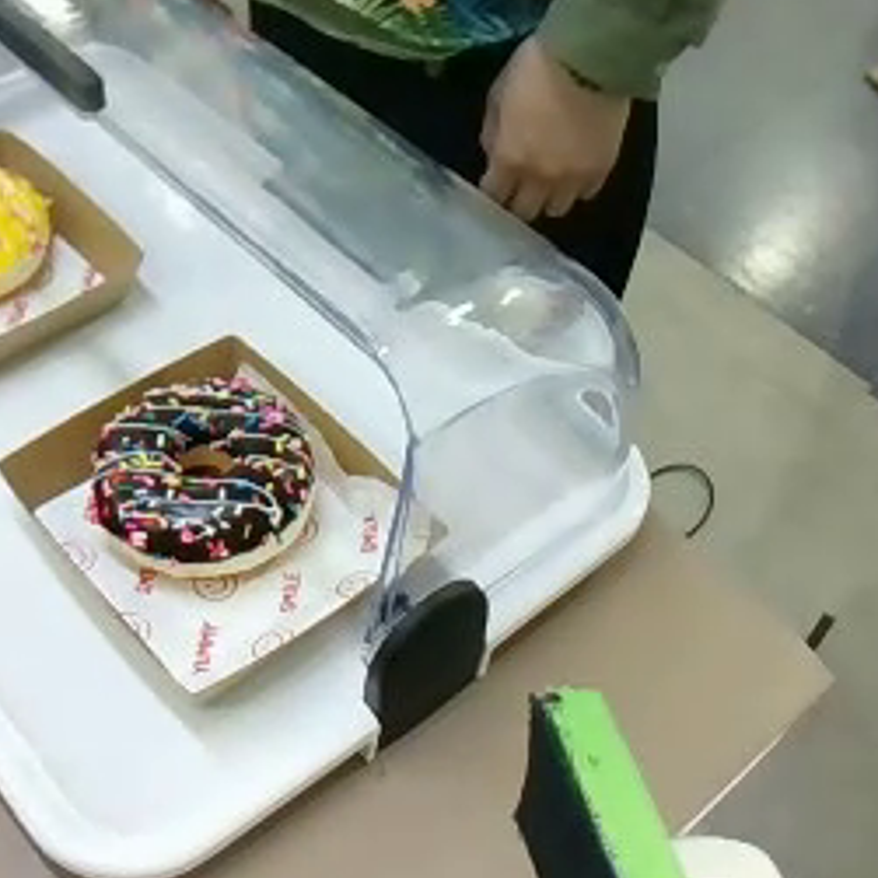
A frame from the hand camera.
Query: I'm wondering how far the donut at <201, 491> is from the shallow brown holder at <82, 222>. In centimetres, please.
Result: About 19.2cm.
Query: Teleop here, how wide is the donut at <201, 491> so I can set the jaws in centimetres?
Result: About 9.0cm.
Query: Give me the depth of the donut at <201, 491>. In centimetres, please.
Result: About 50.7cm.
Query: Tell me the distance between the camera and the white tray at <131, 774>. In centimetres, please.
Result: About 45.2cm.
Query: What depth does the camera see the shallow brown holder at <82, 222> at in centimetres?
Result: About 64.1cm.
